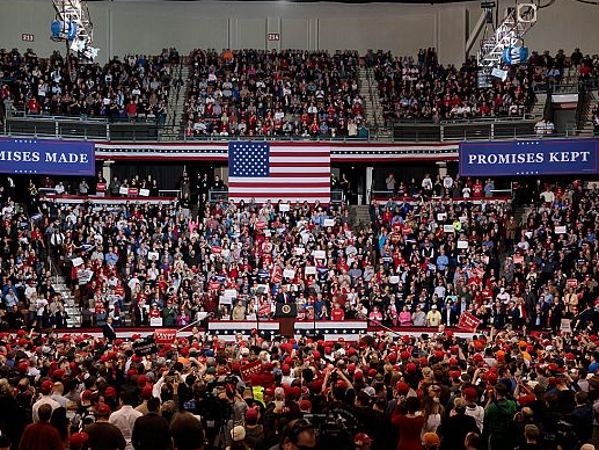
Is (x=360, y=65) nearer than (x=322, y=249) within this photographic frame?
No

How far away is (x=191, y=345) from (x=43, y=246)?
49.8 ft

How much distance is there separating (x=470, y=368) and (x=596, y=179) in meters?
27.3

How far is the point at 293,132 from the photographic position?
133ft

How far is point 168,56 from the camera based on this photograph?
151ft

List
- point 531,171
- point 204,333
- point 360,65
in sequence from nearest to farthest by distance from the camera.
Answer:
point 204,333 < point 531,171 < point 360,65

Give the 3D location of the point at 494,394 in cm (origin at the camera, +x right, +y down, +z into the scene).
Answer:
(251, 219, 1264)

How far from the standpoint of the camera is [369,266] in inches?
1369

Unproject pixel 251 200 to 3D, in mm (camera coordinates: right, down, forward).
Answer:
(-1893, -993, 38889)

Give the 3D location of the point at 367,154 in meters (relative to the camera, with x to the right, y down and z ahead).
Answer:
(2.87, -2.94, 40.98)

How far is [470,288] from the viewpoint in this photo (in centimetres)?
3306

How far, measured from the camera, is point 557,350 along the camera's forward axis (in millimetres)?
21484

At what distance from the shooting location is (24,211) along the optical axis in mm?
38545

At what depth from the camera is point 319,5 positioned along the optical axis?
152 ft

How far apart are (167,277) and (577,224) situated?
1464cm

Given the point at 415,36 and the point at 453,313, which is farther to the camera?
the point at 415,36

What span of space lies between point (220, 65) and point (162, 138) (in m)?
5.86

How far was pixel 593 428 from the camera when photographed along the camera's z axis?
40.7 ft

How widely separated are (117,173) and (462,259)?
59.1 ft

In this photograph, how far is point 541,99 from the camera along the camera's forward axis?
40665 mm

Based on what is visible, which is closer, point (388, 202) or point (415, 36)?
point (388, 202)

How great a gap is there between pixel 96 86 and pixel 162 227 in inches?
354

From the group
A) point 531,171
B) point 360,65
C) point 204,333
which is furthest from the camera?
point 360,65
